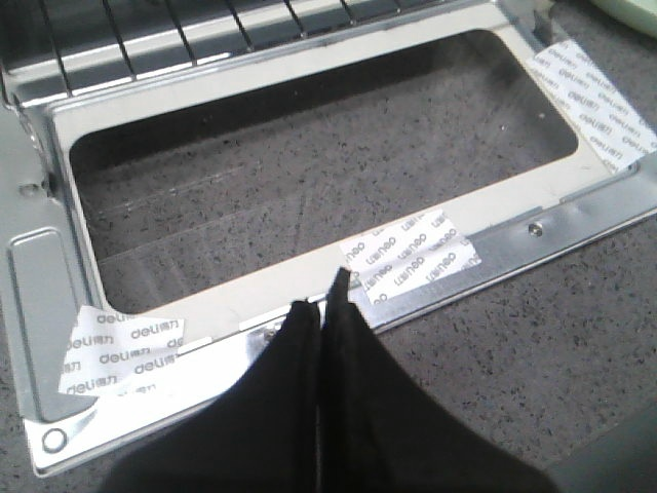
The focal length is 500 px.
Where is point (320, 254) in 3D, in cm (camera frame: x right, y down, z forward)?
(-0.3, 1.2, 20.2)

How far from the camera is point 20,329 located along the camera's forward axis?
177mm

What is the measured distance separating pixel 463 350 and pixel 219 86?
164mm

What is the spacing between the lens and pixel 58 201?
20.1 cm

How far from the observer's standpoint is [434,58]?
306mm

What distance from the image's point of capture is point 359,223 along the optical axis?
0.818 feet

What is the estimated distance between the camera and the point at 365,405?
0.073 m

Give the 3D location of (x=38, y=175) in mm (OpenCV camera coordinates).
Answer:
(-118, -20, 206)

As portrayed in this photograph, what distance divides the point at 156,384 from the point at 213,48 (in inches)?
6.19

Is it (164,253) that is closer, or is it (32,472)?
(32,472)

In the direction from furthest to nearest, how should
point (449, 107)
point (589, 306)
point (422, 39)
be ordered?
point (449, 107) → point (422, 39) → point (589, 306)

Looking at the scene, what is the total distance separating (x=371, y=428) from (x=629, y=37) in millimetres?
359

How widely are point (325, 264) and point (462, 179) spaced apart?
4.20 inches

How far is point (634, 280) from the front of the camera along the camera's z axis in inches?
9.61

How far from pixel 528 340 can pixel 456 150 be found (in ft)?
0.351

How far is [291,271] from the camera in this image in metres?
0.197

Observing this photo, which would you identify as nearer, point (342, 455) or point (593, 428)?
point (342, 455)

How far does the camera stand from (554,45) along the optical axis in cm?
26.4

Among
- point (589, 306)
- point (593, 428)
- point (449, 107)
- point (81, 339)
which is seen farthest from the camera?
point (449, 107)

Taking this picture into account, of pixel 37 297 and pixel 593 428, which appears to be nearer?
pixel 37 297

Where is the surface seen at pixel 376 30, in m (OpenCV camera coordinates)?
(0.025, -0.101, 0.264)

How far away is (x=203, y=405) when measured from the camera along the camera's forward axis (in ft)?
0.563

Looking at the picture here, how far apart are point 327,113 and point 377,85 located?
1.47 inches
